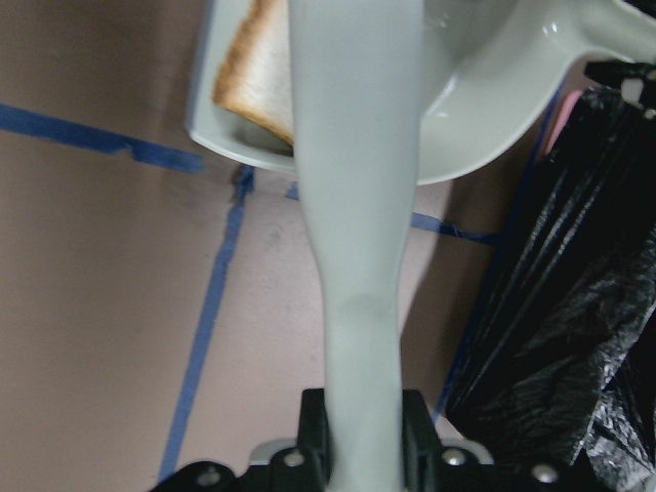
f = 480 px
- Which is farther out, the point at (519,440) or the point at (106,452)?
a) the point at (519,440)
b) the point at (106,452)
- a
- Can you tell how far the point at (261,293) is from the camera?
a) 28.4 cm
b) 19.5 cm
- a
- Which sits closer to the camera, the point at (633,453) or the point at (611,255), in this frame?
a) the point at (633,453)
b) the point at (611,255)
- b
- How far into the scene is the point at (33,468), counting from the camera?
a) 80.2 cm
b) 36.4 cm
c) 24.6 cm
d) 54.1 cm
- c
